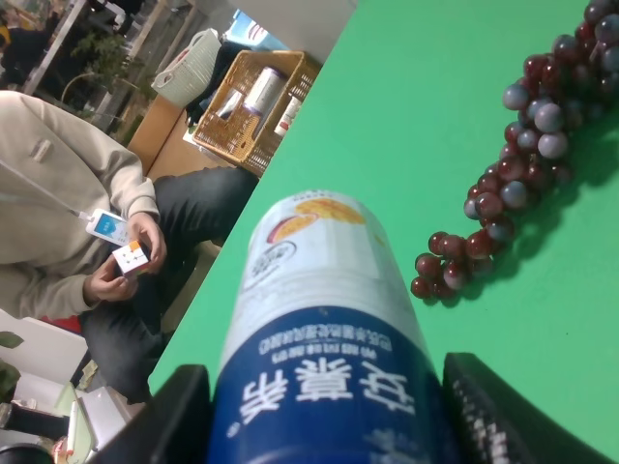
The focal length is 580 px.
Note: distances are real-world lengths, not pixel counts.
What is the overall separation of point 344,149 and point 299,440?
1.875 ft

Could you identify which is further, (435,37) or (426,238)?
(435,37)

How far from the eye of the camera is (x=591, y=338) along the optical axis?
35.6cm

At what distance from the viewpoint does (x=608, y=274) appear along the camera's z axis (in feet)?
1.21

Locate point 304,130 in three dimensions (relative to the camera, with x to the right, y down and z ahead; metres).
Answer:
(-0.004, -0.131, 0.727)

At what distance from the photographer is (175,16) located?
334.5 centimetres

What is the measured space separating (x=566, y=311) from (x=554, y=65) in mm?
160

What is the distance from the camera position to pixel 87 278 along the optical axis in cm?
117.5

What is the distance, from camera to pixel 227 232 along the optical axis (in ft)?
4.12

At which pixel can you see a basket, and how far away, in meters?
(247, 102), 1.284 meters

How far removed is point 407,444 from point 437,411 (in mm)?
15

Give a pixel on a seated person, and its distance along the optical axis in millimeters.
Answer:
(68, 221), 1199 millimeters

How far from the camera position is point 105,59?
3337 millimetres

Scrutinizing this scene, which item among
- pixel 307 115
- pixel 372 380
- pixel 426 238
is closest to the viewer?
pixel 372 380

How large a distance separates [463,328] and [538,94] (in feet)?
0.55

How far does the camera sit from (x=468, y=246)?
1.334 ft

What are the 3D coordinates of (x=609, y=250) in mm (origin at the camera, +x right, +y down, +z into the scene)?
(192, 10, 374)

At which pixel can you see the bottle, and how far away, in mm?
(324, 291), 110 mm

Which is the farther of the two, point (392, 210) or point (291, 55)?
point (291, 55)

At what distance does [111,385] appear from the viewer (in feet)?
3.96
